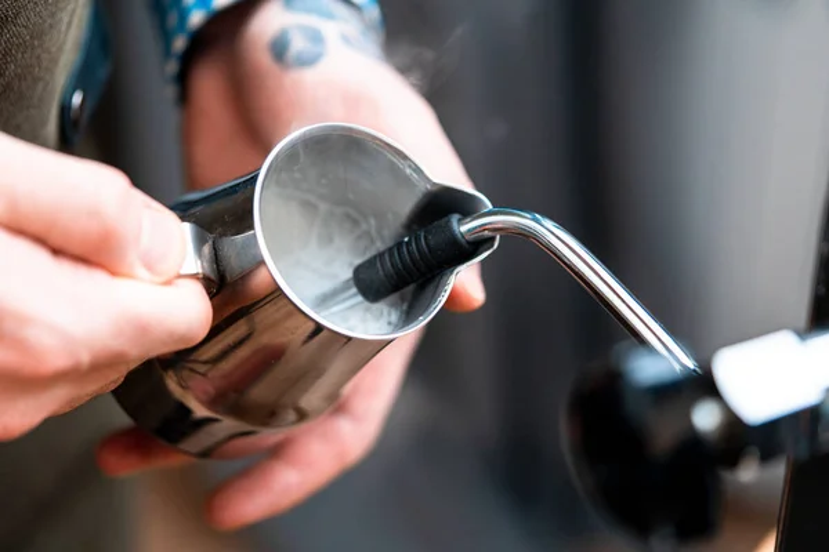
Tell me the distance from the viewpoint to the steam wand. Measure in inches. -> 16.6 inches.
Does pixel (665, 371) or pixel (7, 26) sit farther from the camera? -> Pixel (7, 26).
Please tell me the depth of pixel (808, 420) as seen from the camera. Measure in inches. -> 14.2 inches.
